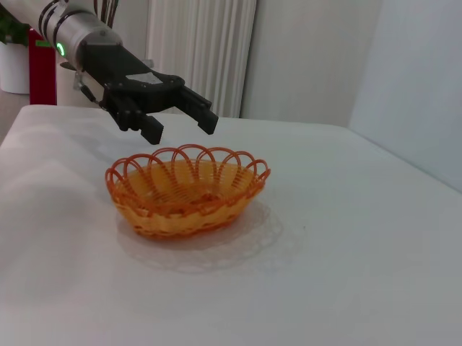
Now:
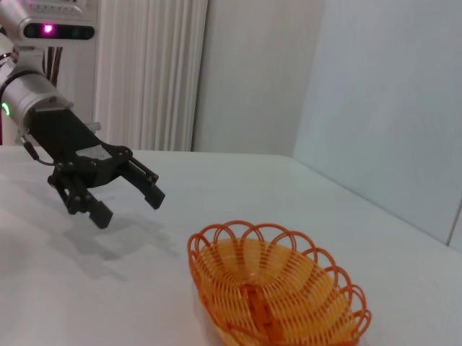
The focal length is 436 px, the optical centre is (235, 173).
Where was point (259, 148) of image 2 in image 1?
[309, 118]
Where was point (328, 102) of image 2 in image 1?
[390, 69]
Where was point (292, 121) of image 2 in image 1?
[347, 90]
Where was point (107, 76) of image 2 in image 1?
[159, 39]
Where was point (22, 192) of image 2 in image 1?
[77, 147]
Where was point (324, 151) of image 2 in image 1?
[381, 121]
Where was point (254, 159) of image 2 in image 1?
[305, 127]
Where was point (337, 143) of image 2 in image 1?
[397, 113]
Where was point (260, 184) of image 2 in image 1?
[311, 152]
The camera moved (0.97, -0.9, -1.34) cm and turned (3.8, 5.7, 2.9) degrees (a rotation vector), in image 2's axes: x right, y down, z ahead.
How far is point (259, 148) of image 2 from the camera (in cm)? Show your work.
Match in image 1: (309, 118)
Lens distortion: small
Corrected for the turn = (309, 118) rotated by (-3.8, -5.7, -2.9) degrees = (263, 145)
Shift in x = 263 - 259 = 4 px, too small to triangulate
Depth ≈ 137.7 cm
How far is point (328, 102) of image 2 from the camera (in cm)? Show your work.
Match in image 1: (390, 69)
Lens distortion: small
Corrected for the turn = (390, 69) rotated by (-3.8, -5.7, -2.9) degrees = (336, 95)
Shift in x = 336 - 328 = 8 px, too small to triangulate
Depth ≈ 79.7 cm
